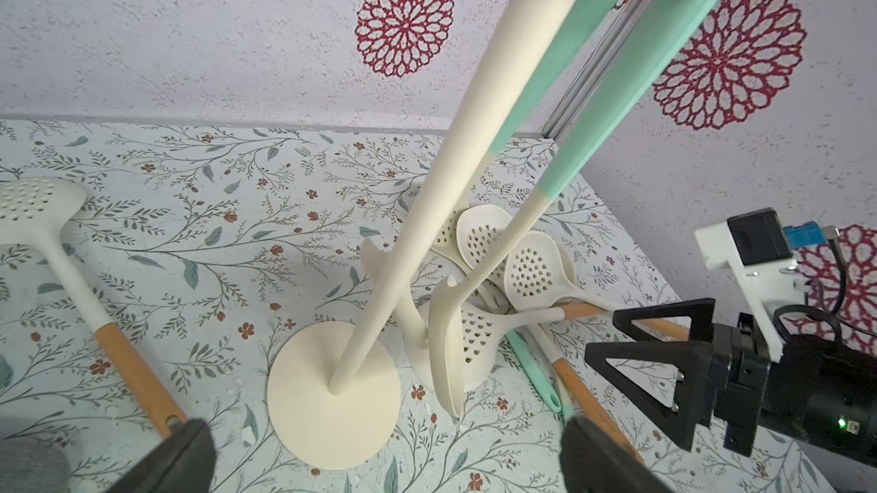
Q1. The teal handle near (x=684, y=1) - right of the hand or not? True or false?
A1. True

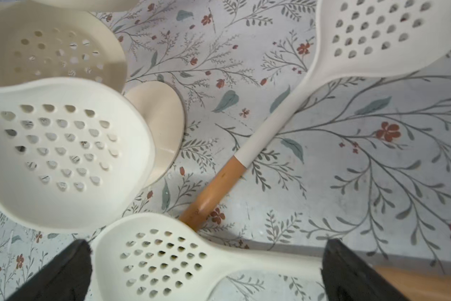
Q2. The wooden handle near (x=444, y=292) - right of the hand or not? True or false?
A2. True

